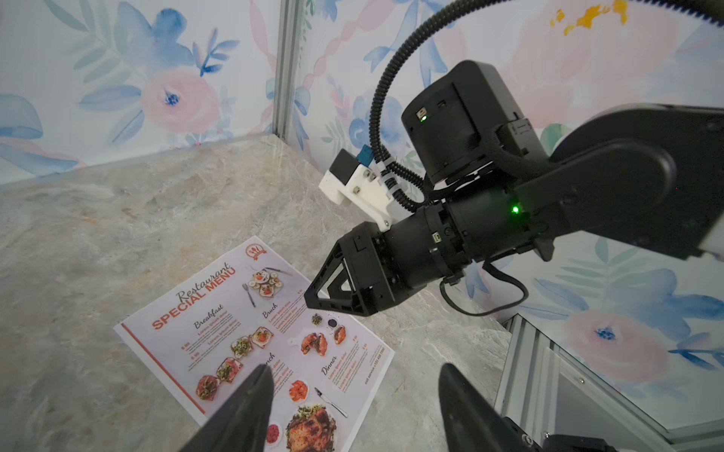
Q1. What is the fingertip distance to the menu? No need to be exact. Don't use digits.
A1. three hundred fifteen millimetres

